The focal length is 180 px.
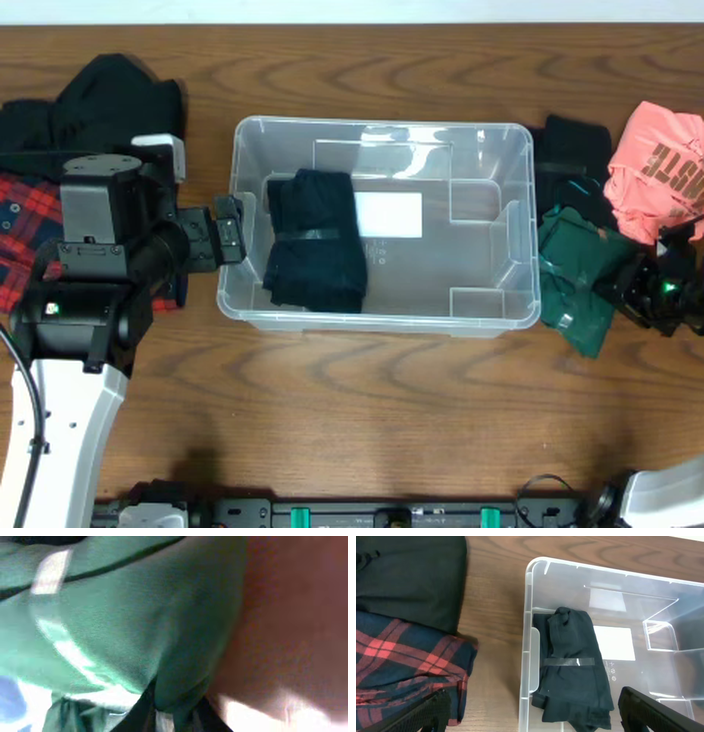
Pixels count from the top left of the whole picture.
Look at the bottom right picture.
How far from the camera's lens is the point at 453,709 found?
0.263 meters

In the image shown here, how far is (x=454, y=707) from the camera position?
26.5 centimetres

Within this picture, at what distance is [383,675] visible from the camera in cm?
24.2

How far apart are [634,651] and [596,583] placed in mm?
190

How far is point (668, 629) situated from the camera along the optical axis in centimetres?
41.2

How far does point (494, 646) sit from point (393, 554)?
0.236m

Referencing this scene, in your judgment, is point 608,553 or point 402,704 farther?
point 608,553

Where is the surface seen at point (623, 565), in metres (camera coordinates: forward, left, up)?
(0.454, -0.240, 0.177)

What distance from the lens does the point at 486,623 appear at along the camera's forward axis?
1.127 ft

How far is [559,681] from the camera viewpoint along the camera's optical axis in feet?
0.945

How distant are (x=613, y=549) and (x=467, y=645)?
17.39 inches

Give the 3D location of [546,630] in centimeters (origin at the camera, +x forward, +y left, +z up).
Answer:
(31.8, -2.8, 0.7)

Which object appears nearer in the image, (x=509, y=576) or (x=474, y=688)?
(x=474, y=688)

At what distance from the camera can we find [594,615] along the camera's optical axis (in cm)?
38.6

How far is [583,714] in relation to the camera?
291 millimetres

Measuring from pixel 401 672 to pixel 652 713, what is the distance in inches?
11.47

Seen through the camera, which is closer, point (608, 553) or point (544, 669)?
point (544, 669)
